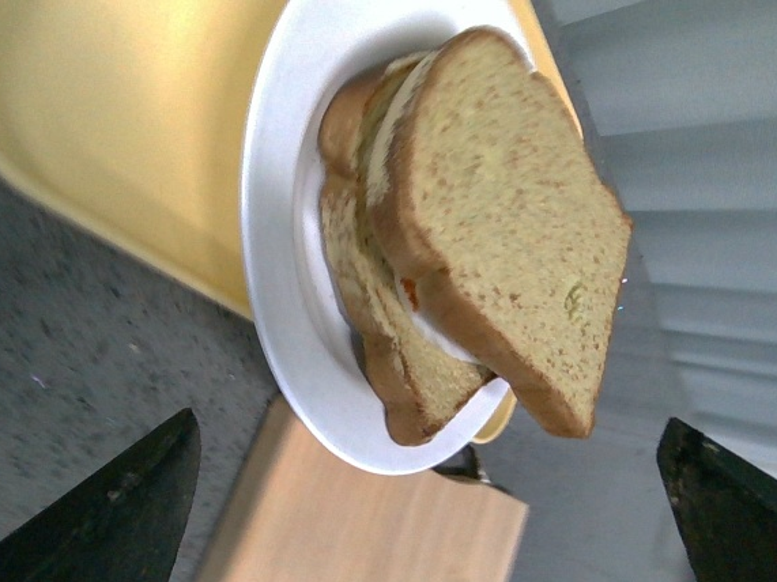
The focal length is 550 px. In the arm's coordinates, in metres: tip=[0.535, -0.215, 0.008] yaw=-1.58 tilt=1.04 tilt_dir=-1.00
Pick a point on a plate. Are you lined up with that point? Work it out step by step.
Plate: at (324, 41)
Spot straight below the gripper: (129, 385)
Gap right in the picture ≈ 0.030 m
Gap up in the picture ≈ 0.100 m
Picture right, in the arm's axes = (cos(yaw), sin(yaw)) = (cos(-1.58), sin(-1.58)) = (-0.009, -1.000)
Picture up, in the arm's axes = (-sin(yaw), cos(yaw)) = (1.000, -0.009)
Move = gap right × picture right + gap up × picture up = 0.030 × (-0.009, -1.000) + 0.100 × (1.000, -0.009) = (0.100, -0.031) m
Goal = tip + move = (0.535, -0.215) + (0.100, -0.031) = (0.635, -0.246) m
Length of the move = √(0.100² + (-0.031)²) = 0.105 m
Lined up (within 0.02 m)? 0.105 ≥ 0.02, so no
